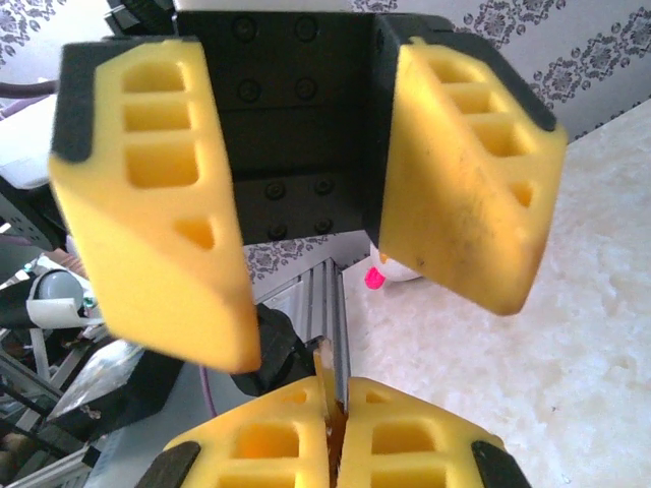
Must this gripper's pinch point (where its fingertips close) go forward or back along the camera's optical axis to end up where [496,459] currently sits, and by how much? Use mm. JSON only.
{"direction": "back", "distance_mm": 34}

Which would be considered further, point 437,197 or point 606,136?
point 606,136

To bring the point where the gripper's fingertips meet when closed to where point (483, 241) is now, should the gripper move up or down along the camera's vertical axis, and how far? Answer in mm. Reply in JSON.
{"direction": "up", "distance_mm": 37}

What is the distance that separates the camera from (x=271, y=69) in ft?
0.353

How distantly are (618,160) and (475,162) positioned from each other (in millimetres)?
581

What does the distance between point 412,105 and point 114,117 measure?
0.202 feet

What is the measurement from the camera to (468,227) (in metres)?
0.076

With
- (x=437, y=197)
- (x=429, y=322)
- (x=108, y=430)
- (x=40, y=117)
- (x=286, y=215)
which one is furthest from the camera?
(x=108, y=430)

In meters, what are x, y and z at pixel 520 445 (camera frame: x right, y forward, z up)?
(0.162, 0.331, -0.165)

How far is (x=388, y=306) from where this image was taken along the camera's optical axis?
1.875 feet

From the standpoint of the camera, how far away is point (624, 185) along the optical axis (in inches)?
18.98

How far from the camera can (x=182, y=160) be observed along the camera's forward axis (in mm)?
66

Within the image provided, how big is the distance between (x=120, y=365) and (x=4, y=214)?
15.36 inches

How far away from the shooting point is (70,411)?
63.9 centimetres

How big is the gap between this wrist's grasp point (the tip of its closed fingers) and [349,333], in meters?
0.490

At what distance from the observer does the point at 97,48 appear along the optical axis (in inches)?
3.13

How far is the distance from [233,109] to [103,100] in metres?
0.045

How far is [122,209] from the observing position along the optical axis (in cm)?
5.5

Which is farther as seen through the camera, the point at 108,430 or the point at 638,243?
the point at 108,430

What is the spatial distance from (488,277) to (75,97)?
0.261 ft

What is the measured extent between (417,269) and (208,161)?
0.060m

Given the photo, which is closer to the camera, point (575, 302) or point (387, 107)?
point (387, 107)

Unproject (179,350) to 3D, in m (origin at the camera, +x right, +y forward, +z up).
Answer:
(-0.023, 0.062, -0.016)

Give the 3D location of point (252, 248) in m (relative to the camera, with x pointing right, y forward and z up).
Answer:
(-0.140, 0.770, -0.001)

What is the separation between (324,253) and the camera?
778 mm

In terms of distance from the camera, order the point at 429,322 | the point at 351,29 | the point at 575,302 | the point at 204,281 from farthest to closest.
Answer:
the point at 429,322 > the point at 575,302 > the point at 351,29 > the point at 204,281

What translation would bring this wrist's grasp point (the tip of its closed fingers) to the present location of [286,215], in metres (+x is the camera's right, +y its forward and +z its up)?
(-0.014, 0.038, 0.046)
